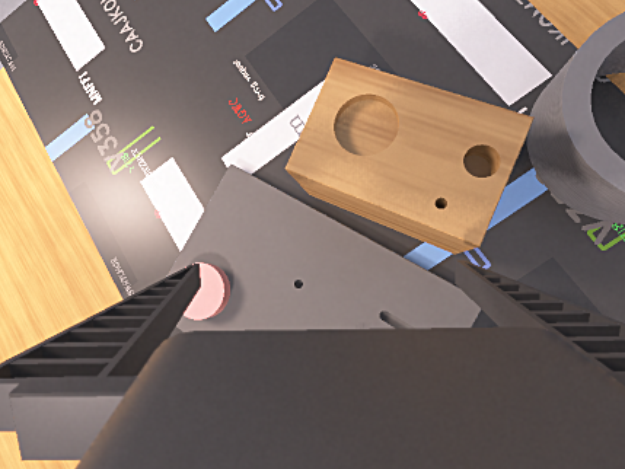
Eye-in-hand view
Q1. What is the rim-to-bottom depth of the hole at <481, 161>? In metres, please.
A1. 0.016

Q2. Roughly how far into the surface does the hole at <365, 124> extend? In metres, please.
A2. 0.006

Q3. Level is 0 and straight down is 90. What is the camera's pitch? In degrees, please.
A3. 78

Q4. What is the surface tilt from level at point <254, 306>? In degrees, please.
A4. 0

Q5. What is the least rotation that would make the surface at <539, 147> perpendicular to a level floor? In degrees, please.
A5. 0

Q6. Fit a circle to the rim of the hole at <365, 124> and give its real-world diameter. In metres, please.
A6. 0.031

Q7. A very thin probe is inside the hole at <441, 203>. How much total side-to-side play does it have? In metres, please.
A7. 0.005

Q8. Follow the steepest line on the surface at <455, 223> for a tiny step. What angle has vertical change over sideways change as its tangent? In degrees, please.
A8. 0

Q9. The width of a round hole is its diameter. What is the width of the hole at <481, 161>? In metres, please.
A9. 0.015

